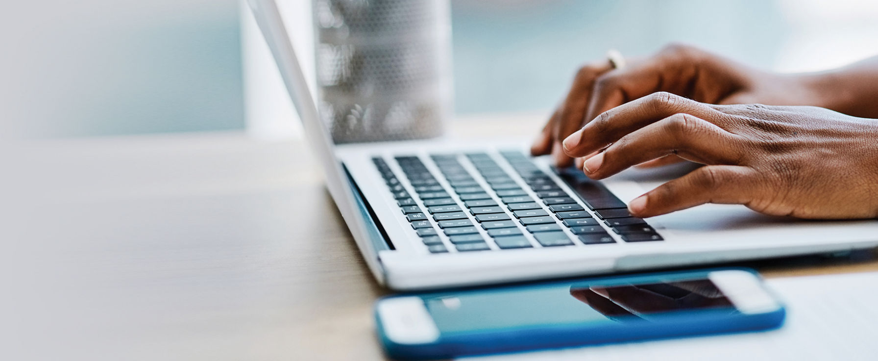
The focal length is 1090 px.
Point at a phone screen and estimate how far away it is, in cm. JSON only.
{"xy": [572, 305], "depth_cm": 36.8}
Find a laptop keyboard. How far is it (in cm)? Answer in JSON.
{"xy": [506, 204], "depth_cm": 46.7}
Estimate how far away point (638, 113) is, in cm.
46.1
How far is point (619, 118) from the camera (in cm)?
46.3
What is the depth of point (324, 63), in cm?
66.0
